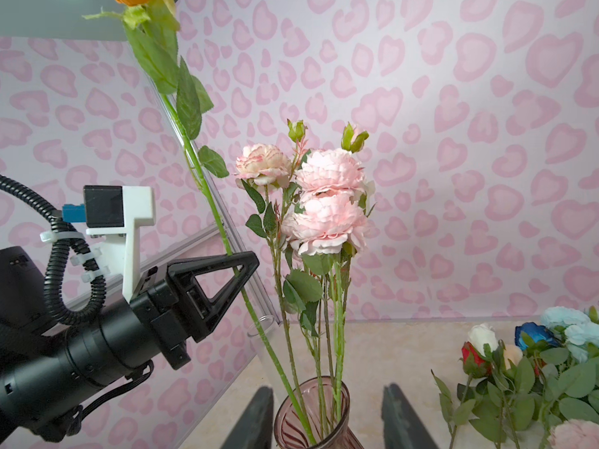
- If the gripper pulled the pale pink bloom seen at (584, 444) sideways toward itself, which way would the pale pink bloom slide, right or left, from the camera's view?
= left
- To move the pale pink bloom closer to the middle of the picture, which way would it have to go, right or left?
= left
